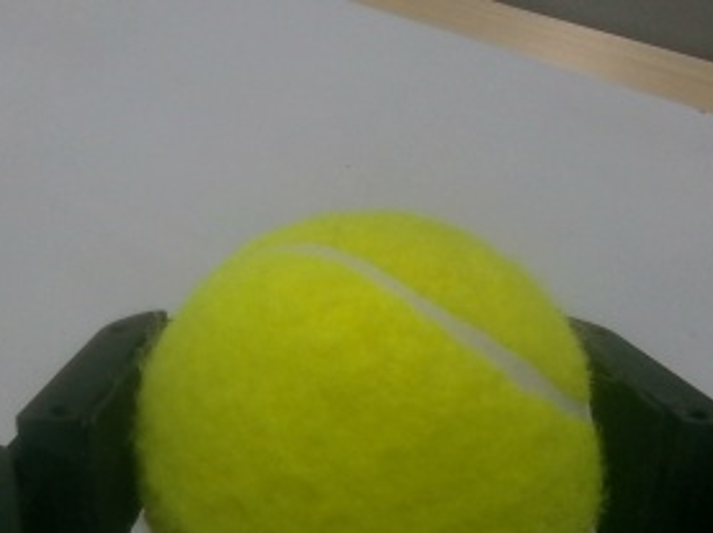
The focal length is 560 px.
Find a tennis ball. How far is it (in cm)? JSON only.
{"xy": [366, 439], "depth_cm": 6.3}
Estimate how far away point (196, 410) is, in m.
0.069
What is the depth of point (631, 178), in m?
0.229
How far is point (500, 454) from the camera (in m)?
0.064
